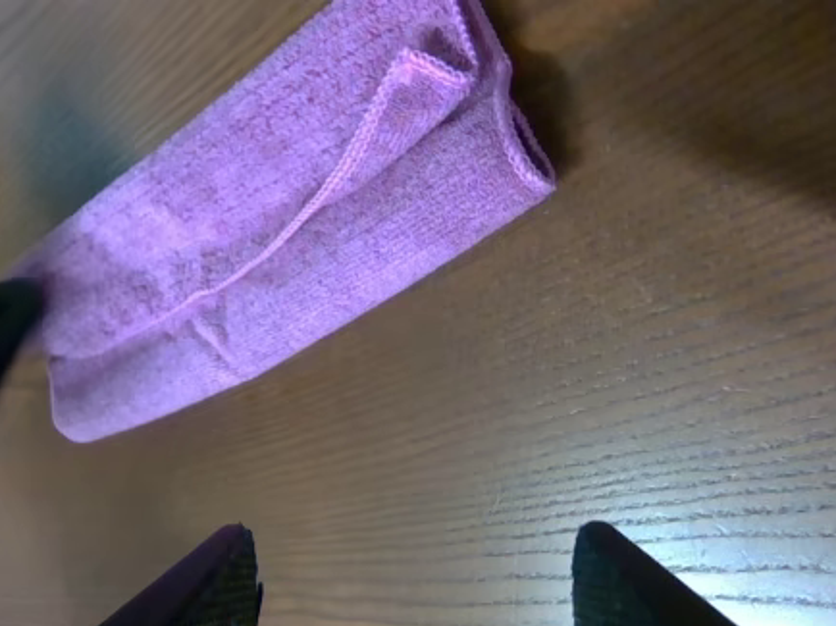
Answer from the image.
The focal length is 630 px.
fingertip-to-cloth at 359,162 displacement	left 1 inch, up 2 inches and forward 6 inches
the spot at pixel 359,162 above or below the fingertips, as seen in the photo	above
